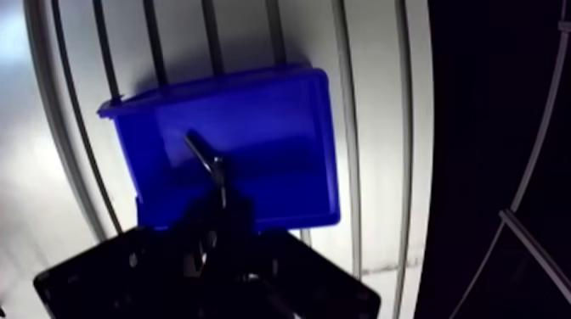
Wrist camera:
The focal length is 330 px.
### Is the spot at (401, 209) farther from the camera than the spot at (210, 67)? Format: JSON
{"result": true}

### Along the camera's depth axis, how much farther is the spot at (149, 76) than the spot at (198, 204), in m? No need to be exact. Format: JSON
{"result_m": 0.10}

### Under 0.6 m from the camera, the spot at (137, 133)? Format: JSON
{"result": true}

### How far is the spot at (17, 40) from me, looking through this camera, in m? No need to be exact. Format: JSON
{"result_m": 0.22}

### Estimate how far from the lens the spot at (182, 46) is. Report lengths in m. No need to be exact. Format: JSON
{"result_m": 0.24}

